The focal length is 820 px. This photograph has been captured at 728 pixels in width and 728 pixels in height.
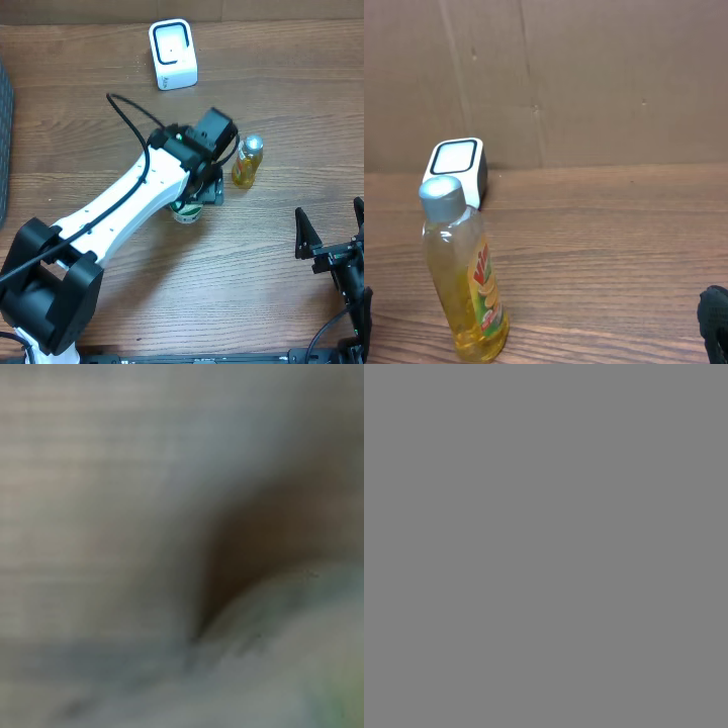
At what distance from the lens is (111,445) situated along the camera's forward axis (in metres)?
0.18

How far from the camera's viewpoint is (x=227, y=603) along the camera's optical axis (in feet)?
0.58

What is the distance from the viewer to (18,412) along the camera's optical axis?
178 millimetres

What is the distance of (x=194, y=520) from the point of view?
17.5 cm

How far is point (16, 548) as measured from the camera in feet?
0.60

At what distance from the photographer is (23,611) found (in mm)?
186

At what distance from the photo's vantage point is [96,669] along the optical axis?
18.6cm

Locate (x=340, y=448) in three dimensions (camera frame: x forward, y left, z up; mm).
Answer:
(167, -33, 20)

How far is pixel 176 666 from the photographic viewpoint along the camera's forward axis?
7.19 inches

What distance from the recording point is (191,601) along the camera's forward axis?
0.588 ft
